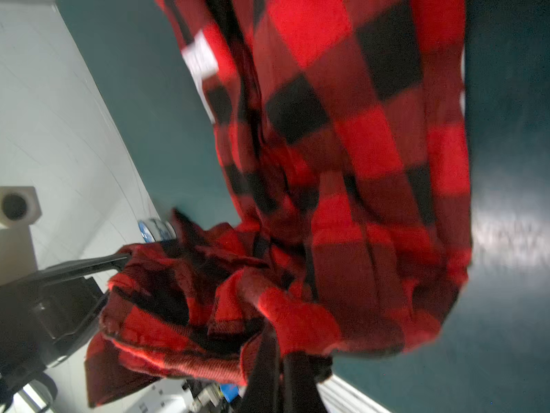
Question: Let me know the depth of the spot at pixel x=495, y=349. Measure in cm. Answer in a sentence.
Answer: In this image, the depth of the spot at pixel x=495, y=349 is roughly 17.1 cm.

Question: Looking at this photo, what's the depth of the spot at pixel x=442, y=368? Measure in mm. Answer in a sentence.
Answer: The camera is separated from the spot at pixel x=442, y=368 by 210 mm.

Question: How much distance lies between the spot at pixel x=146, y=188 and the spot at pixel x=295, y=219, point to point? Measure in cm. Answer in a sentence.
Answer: As the crow flies, the spot at pixel x=146, y=188 to the spot at pixel x=295, y=219 is 57.3 cm.

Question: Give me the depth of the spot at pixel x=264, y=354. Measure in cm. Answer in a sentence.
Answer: The spot at pixel x=264, y=354 sits 7.6 cm from the camera.

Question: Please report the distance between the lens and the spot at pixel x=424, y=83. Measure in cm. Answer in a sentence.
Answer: In camera coordinates, the spot at pixel x=424, y=83 has a depth of 12.8 cm.

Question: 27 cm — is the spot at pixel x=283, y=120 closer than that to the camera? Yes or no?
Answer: yes

